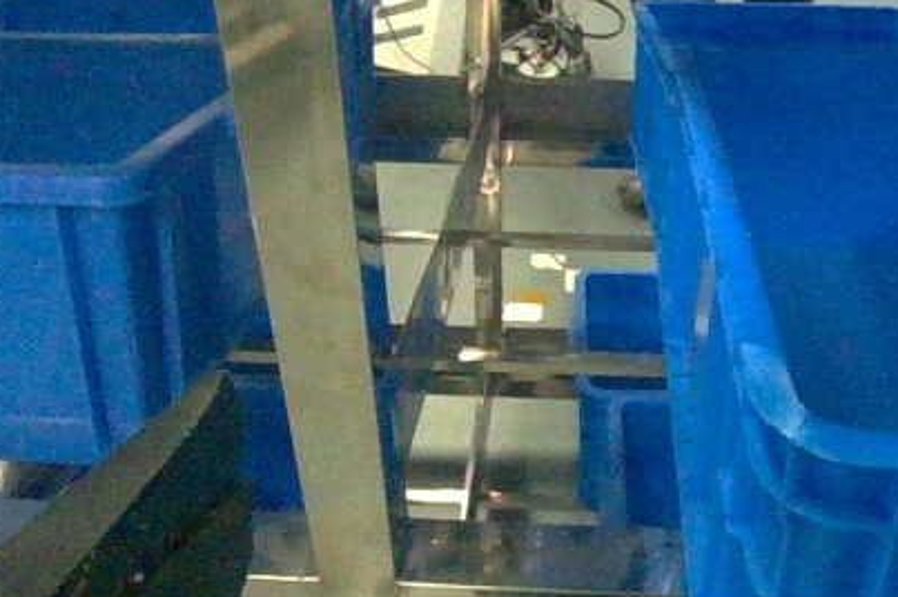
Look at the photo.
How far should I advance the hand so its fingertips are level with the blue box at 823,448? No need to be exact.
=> 10 centimetres
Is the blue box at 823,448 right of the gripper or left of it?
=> right
